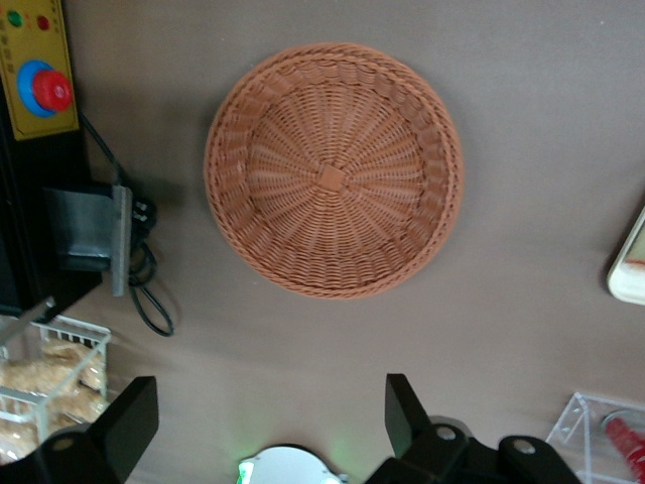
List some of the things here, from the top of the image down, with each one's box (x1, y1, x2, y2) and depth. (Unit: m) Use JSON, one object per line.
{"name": "yellow black control box", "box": [0, 0, 79, 141], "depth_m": 0.415}
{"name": "round wicker basket", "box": [205, 43, 463, 298], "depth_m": 0.478}
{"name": "white plastic basket", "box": [0, 316, 111, 443], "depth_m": 0.577}
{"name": "clear plastic bag", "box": [42, 339, 107, 391], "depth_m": 0.645}
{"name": "clear plastic bag", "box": [0, 358, 76, 395], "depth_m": 0.598}
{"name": "clear plastic bag", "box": [50, 385, 108, 422], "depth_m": 0.647}
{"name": "clear plastic container", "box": [546, 392, 645, 484], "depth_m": 0.613}

